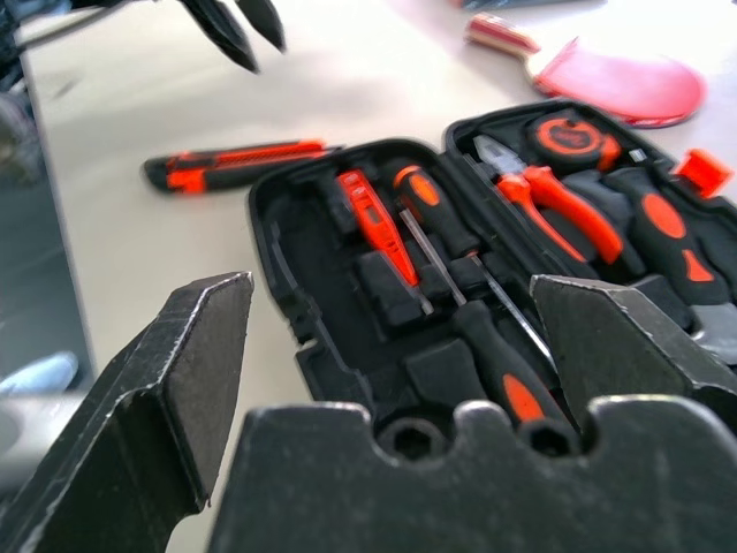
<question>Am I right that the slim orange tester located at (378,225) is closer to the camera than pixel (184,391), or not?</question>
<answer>No.</answer>
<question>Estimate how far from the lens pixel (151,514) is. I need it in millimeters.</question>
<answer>It's about 61 millimeters away.</answer>
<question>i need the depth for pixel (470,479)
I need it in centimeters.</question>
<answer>The depth is 4.4 centimeters.</answer>
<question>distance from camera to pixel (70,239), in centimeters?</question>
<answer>Looks like 30.2 centimeters.</answer>
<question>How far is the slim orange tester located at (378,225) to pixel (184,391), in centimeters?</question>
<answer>About 22.0 centimeters.</answer>
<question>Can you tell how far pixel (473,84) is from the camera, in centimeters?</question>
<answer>Depth: 41.6 centimeters.</answer>
